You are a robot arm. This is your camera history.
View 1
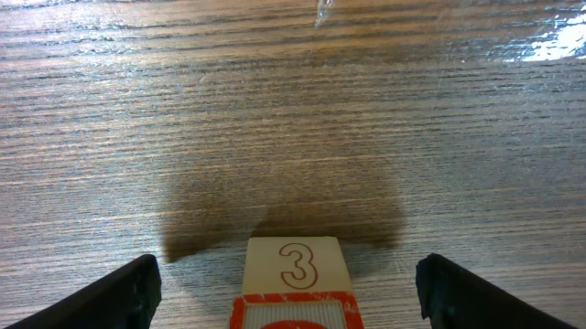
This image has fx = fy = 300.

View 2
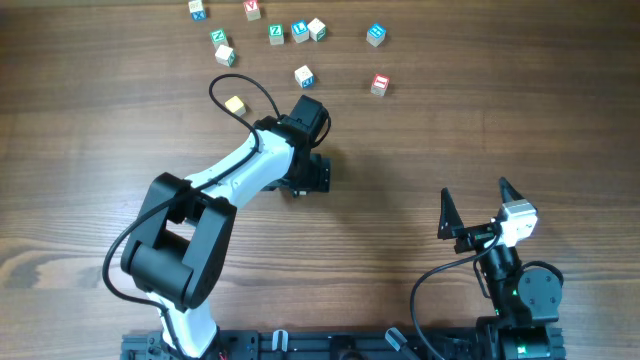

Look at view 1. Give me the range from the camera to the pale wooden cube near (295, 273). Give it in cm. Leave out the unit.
8.3
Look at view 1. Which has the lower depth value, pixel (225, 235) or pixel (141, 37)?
pixel (141, 37)
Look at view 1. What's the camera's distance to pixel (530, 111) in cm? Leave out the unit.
9.0
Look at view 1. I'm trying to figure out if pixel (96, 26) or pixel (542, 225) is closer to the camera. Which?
pixel (96, 26)
